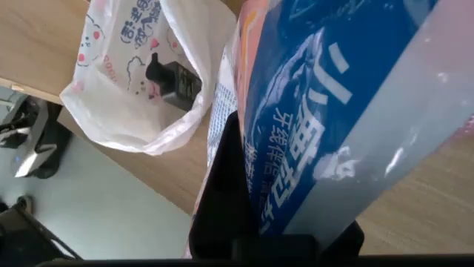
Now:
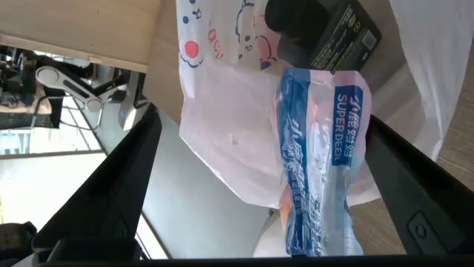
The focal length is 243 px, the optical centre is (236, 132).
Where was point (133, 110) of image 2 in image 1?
[33, 155]
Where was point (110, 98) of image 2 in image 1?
[4, 141]
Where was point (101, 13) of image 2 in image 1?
[31, 54]
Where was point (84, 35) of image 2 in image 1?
[12, 68]
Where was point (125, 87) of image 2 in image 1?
[27, 130]
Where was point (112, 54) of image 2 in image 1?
[35, 85]
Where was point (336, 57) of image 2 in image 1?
[178, 87]
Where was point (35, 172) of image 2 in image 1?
out of view
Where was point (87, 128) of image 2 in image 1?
out of view
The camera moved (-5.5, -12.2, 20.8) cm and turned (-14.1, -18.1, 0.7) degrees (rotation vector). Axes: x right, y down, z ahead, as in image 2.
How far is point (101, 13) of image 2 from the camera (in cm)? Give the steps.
Match in image 1: (31, 54)
Lens distortion: small
With the camera's turn undone = (31, 54) rotated by (14.1, 18.1, -0.7) degrees = (123, 6)
Disparity in x = 123 - 101 = 22 px
Pixels from centre = 123 - 236 = -113 px
Depth = (focal length * move right - pixels from centre * move ahead) / disparity = (243 * (-5.5) - (-113) * 20.8) / 22 = (-1336.5 - (-2350.4)) / 22 = 1013.9 / 22 = 46.1 cm
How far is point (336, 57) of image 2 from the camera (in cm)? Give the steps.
Match in image 1: (178, 87)
Lens distortion: small
With the camera's turn undone = (178, 87) rotated by (14.1, 18.1, -0.7) degrees = (254, 23)
Disparity in x = 254 - 336 = -82 px
Pixels from centre = 254 - 236 = 18 px
Depth = (focal length * move right - pixels from centre * move ahead) / disparity = (243 * (-5.5) - 18 * 20.8) / (-82) = (-1336.5 - 374.4) / (-82) = -1710.9 / (-82) = 20.9 cm
